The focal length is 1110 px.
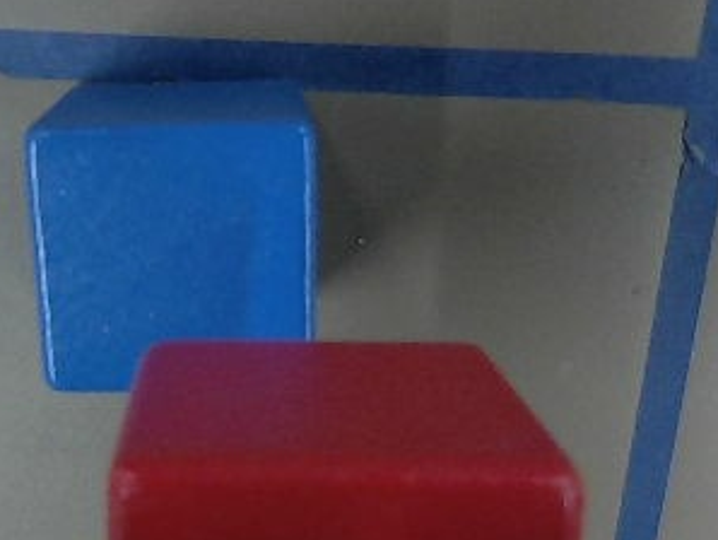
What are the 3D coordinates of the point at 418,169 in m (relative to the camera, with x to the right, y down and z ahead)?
(0.012, -0.021, 0.242)

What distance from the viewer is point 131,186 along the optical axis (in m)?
0.188

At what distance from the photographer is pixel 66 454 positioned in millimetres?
255

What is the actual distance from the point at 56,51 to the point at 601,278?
0.128m

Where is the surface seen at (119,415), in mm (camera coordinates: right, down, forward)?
(-55, 34, 254)

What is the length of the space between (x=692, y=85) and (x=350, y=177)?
7.4cm

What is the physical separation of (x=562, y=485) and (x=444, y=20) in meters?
0.138

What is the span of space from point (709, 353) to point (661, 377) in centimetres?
1.2

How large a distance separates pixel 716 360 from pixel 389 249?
0.080 meters

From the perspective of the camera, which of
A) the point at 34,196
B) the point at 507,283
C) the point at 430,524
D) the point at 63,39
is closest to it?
the point at 430,524

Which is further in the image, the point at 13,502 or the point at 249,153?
the point at 13,502

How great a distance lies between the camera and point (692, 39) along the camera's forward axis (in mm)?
240

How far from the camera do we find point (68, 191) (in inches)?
7.38

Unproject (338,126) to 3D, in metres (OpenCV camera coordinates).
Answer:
(-0.004, -0.030, 0.238)

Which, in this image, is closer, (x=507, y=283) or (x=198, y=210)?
(x=198, y=210)

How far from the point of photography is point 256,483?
11.4cm

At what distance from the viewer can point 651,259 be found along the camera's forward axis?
25.4 centimetres

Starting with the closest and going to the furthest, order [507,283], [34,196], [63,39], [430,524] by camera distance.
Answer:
1. [430,524]
2. [34,196]
3. [63,39]
4. [507,283]

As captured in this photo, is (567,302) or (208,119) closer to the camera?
(208,119)

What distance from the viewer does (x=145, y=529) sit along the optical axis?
113 millimetres

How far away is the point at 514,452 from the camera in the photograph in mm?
120

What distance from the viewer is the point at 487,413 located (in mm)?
132

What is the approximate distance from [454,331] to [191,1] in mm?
93
